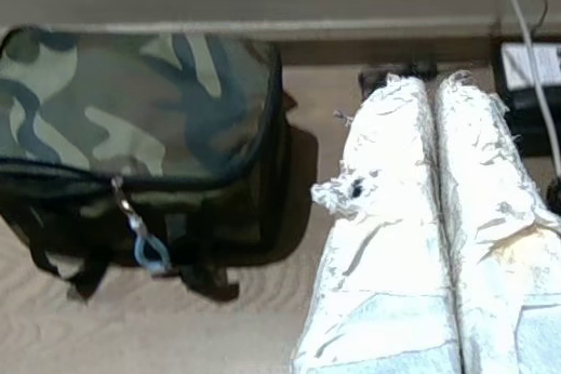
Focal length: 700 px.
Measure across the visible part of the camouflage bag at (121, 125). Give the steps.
True size ≈ 26.3 cm
Opposite edges: (115, 262), (126, 35)
Apparent size = √((126 − 115)² + (262 − 35)²) = 227 px
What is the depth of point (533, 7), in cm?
90.8
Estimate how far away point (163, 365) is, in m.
0.747
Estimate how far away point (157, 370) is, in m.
0.744
